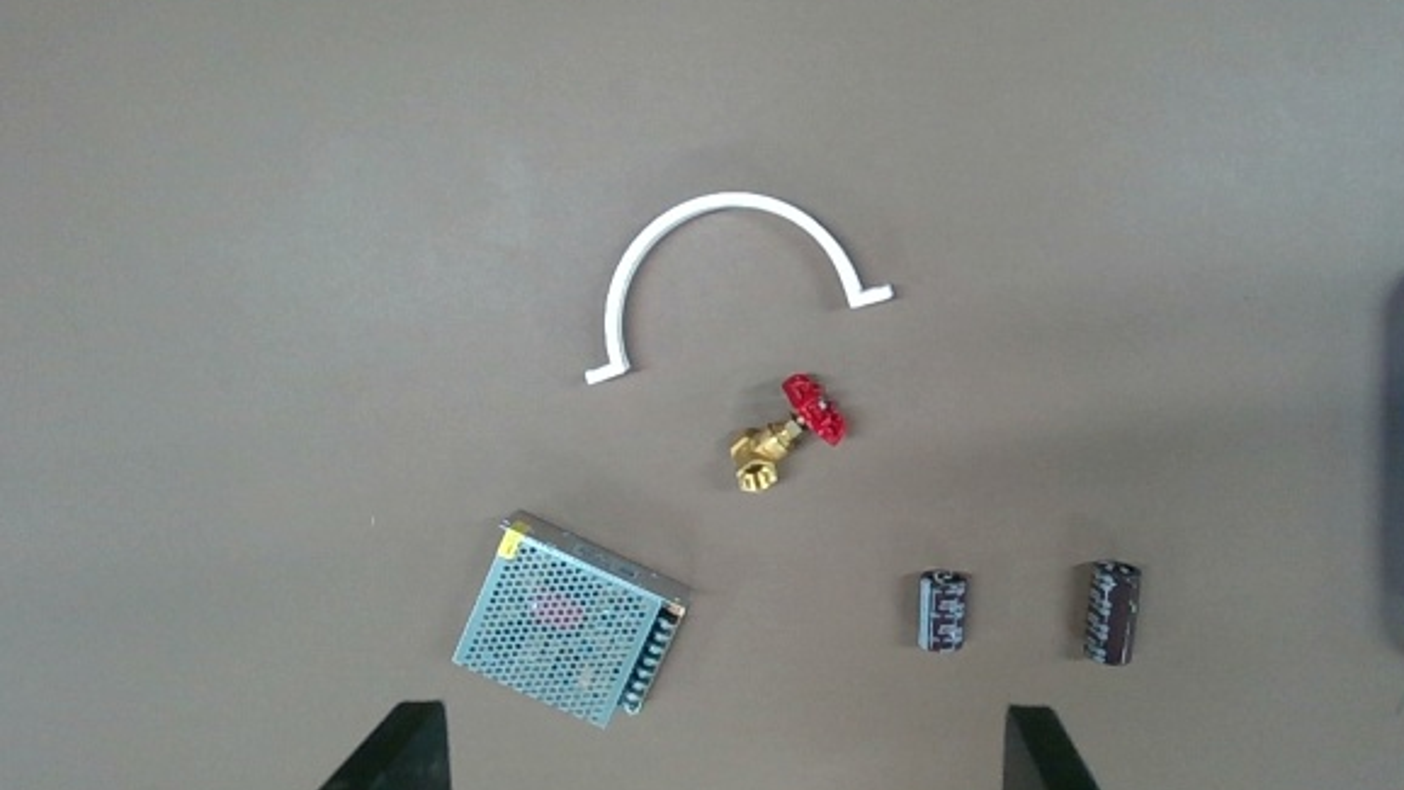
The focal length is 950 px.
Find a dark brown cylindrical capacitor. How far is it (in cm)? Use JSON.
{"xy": [1113, 579], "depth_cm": 59.7}
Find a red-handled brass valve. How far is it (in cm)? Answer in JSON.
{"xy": [759, 450], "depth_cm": 59.3}
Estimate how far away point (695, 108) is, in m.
0.595
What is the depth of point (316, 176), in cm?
60.7
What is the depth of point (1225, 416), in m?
0.610
